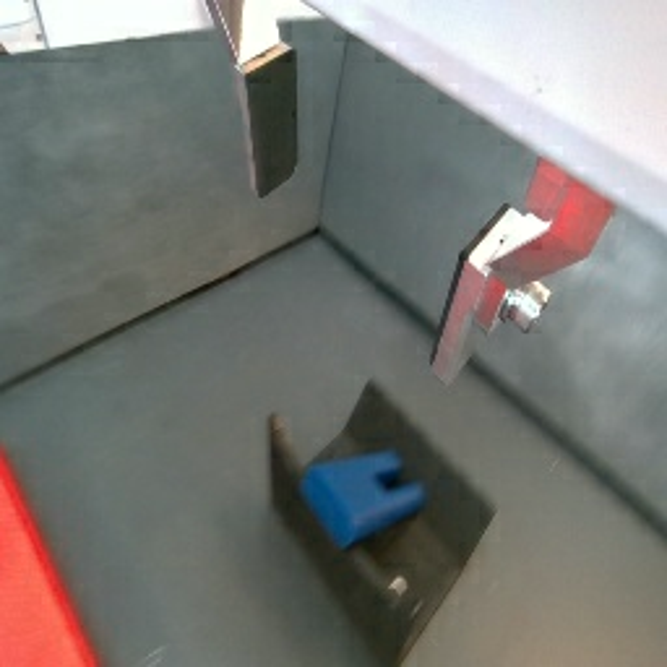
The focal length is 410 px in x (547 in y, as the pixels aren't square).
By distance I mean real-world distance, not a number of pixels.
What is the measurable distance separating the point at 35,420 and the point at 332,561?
26.3 cm

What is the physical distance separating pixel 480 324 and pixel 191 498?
26.1 cm

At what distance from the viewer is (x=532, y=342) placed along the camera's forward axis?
15.05 inches

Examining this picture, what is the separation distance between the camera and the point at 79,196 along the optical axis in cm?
38.5

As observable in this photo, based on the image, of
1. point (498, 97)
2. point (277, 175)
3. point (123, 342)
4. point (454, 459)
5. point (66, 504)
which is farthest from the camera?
point (123, 342)

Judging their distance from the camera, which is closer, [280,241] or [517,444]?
[517,444]

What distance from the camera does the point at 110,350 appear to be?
38.8cm

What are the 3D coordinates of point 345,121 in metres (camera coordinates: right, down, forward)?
(0.026, -0.215, 0.541)

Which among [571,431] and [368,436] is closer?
[368,436]

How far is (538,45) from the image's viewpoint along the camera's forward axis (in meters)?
0.07

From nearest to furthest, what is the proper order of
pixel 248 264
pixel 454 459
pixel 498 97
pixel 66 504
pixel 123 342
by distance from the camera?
1. pixel 498 97
2. pixel 66 504
3. pixel 454 459
4. pixel 123 342
5. pixel 248 264

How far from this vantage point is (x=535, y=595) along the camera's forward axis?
0.28 meters

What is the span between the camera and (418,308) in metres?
0.44

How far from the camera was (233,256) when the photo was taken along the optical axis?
464mm

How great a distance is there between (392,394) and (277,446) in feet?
0.50

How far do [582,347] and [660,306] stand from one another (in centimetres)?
6.3

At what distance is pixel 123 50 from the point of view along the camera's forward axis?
0.41m

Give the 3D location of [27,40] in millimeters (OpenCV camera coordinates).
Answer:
(-367, -273, 498)

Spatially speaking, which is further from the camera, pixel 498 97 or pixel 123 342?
pixel 123 342

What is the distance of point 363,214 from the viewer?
1.642ft

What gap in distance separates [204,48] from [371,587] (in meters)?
0.45

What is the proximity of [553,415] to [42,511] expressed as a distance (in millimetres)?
416

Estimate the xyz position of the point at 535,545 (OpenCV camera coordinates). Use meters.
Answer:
(0.157, 0.118, 0.303)
